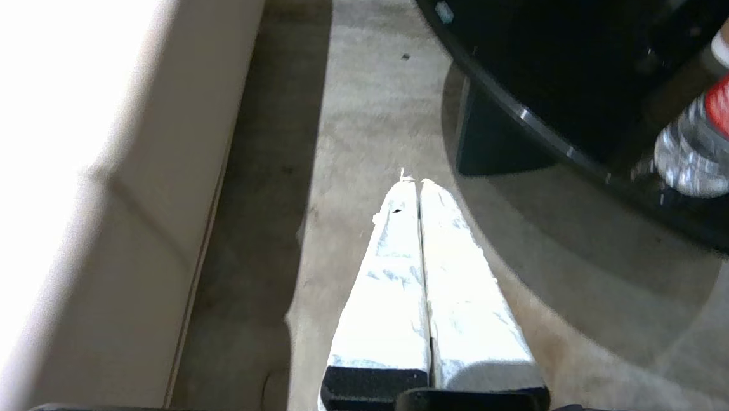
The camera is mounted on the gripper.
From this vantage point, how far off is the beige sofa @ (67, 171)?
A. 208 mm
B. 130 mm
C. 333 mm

C

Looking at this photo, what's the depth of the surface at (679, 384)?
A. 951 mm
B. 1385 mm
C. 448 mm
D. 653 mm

D

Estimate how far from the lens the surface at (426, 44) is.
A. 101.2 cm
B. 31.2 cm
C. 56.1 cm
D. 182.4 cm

A

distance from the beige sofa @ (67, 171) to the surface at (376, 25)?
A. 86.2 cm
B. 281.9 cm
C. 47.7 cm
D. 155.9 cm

A

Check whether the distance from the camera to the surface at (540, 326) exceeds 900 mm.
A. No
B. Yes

A

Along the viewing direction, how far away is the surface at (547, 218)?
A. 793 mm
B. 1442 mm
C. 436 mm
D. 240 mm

A

